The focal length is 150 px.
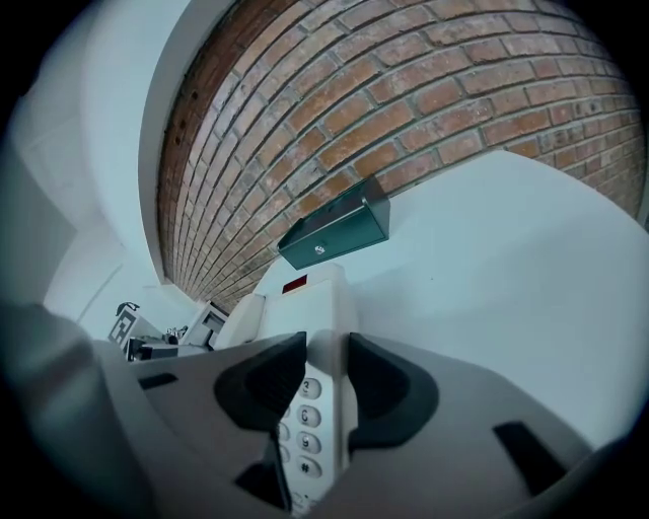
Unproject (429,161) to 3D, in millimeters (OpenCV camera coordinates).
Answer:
(227, -216, 270)

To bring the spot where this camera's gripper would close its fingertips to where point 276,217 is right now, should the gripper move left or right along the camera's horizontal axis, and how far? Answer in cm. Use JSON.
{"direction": "left", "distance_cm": 15.9}

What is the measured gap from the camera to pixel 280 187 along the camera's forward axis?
1.336 ft

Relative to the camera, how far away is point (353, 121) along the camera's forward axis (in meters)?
0.26

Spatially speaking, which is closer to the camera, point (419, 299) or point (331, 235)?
point (419, 299)

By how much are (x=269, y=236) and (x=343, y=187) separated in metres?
0.33

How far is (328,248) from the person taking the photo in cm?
29.3

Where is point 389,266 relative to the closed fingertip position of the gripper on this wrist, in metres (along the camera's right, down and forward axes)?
(0.091, -0.044, 0.090)

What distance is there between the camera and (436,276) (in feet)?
0.46

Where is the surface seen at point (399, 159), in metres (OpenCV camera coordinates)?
(0.160, -0.221, 0.289)

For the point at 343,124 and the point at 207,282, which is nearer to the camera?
the point at 343,124

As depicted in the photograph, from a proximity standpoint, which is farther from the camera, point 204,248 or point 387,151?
point 204,248

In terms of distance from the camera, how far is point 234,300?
1.14 metres

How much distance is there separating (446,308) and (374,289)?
8.7cm

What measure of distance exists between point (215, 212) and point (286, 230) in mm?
340

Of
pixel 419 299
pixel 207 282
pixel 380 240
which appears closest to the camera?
pixel 419 299

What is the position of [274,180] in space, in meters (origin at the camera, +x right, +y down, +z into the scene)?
(-0.150, -0.223, 0.399)

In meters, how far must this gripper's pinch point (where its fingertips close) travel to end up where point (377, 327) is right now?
0.07

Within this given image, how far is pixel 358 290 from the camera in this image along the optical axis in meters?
0.20

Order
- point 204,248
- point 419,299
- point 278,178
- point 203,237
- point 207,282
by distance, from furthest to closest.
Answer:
point 207,282
point 204,248
point 203,237
point 278,178
point 419,299

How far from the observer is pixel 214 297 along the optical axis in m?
1.30

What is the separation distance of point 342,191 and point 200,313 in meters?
1.87

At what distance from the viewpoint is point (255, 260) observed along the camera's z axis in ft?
2.21

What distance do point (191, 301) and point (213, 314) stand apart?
2.859 feet

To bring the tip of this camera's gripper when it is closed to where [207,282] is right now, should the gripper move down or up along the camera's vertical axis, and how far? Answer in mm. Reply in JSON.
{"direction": "down", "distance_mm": 141}

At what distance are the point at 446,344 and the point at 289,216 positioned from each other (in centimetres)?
47.5

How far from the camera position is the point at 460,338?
89 millimetres
